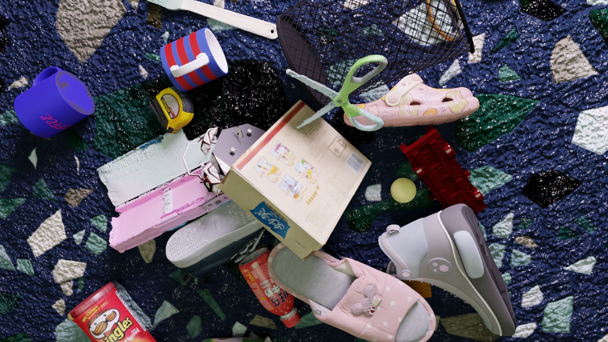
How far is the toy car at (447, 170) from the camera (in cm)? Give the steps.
Edge pixels: (420, 136), (476, 213)
Physical span across the view ≈ 14.5 cm
Apparent span = sqrt((476 - 420)^2 + (213 - 136)^2) = 95 px
Focal length ≈ 440 px
Distance = focal length * physical span / apparent span = 440 * 14.5 / 95 = 67.2 cm
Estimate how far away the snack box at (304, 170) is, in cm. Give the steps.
Edge pixels: (238, 158), (329, 237)
Physical span across the view ≈ 17.3 cm
Apparent span = sqrt((329 - 238)^2 + (237 - 158)^2) = 121 px
Distance = focal length * physical span / apparent span = 440 * 17.3 / 121 = 62.9 cm
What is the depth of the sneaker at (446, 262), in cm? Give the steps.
Edge pixels: (451, 205), (508, 336)
Physical span across the view ≈ 22.4 cm
Apparent span = sqrt((508 - 451)^2 + (336 - 205)^2) = 143 px
Distance = focal length * physical span / apparent span = 440 * 22.4 / 143 = 68.9 cm
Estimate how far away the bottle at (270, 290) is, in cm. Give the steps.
Edge pixels: (251, 253), (289, 328)
Physical span across the view ≈ 14.3 cm
Apparent span = sqrt((289 - 251)^2 + (328 - 253)^2) = 84 px
Distance = focal length * physical span / apparent span = 440 * 14.3 / 84 = 74.9 cm
